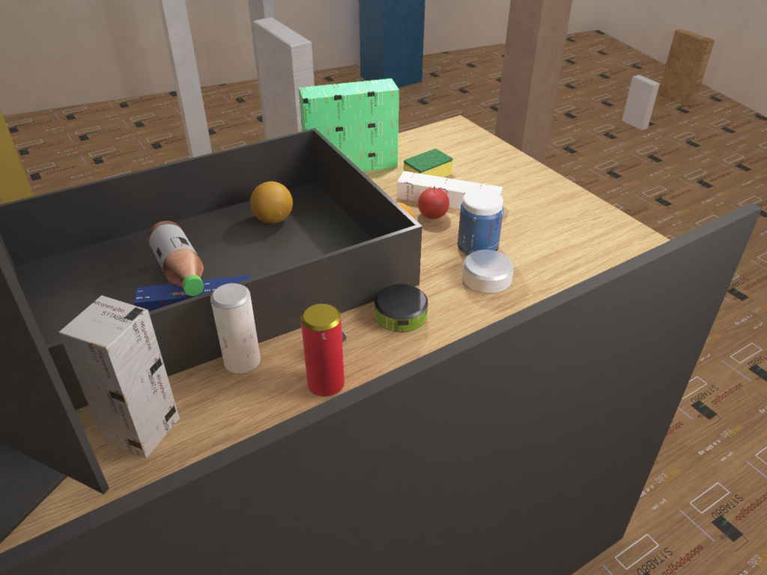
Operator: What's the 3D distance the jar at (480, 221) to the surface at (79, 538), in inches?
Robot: ~30.2 inches
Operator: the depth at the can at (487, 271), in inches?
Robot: ~43.7 inches
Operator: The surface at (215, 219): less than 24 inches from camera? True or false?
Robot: False
